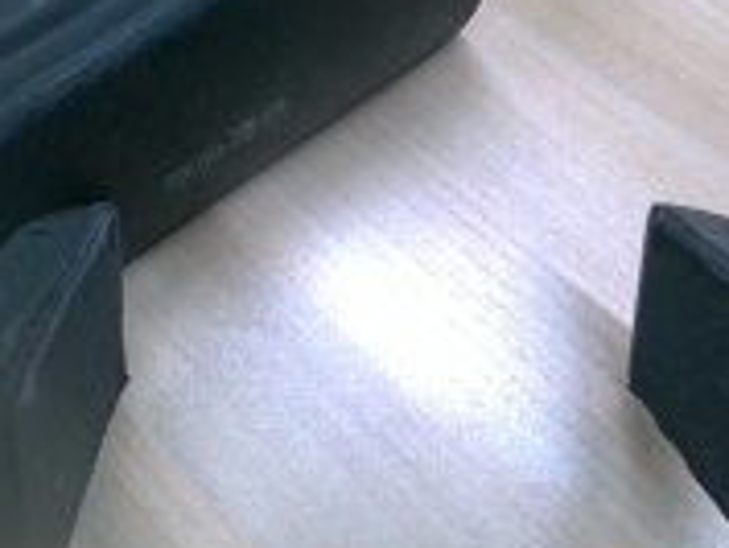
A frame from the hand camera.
depth of the spot at (x=389, y=228)
(in inches) A rough figure will do. Answer: approx. 5in
depth of the spot at (x=689, y=158)
(in inches) A rough figure will do. Answer: approx. 5in
depth of the spot at (x=677, y=30)
(in inches) A rough figure will do. Answer: approx. 5in
depth of the spot at (x=117, y=63)
(in inches) A rough figure will do. Answer: approx. 4in
depth of the spot at (x=562, y=537)
(in inches) A rough figure will do. Answer: approx. 4in
depth of the spot at (x=529, y=504)
(in inches) A rough figure will do. Answer: approx. 4in
Camera distance of the spot at (x=220, y=475)? (in inches) A rough figure will do. Answer: approx. 4in
